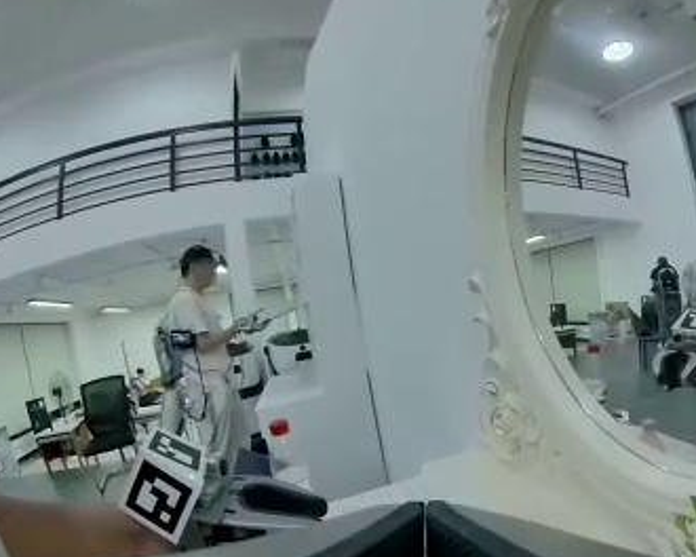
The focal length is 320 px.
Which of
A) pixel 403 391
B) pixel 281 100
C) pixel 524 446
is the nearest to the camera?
pixel 524 446

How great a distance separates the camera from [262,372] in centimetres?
287.0

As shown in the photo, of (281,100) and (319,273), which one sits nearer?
(319,273)

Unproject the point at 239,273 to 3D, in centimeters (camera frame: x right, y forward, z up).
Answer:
(-114.8, 349.5, 7.5)

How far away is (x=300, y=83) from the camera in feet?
15.300

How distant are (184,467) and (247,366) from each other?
8.867 ft

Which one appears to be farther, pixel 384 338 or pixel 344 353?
pixel 344 353

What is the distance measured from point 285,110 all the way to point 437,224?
15.350 ft

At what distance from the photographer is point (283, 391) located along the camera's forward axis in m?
1.837

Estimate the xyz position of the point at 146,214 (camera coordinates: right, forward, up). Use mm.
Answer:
(-2212, 3485, 763)

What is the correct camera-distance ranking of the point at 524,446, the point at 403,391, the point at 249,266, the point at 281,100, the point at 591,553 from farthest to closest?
the point at 281,100
the point at 249,266
the point at 403,391
the point at 524,446
the point at 591,553

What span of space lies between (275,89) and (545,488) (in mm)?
5442

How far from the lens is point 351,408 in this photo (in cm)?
157.2

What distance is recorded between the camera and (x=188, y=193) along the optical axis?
11.648 ft

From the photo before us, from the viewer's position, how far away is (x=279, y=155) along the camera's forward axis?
3.926 meters

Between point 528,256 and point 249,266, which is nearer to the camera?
point 528,256

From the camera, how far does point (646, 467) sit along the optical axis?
19.0 cm

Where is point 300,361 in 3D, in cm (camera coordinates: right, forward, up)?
(-43.9, 283.7, -72.6)

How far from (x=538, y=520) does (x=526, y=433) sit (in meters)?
0.126

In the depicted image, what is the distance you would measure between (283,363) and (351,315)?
144.9 centimetres

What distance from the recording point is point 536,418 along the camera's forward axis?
0.343 meters

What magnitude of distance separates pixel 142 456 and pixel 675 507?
47.7 centimetres

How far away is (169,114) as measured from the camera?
3968 mm
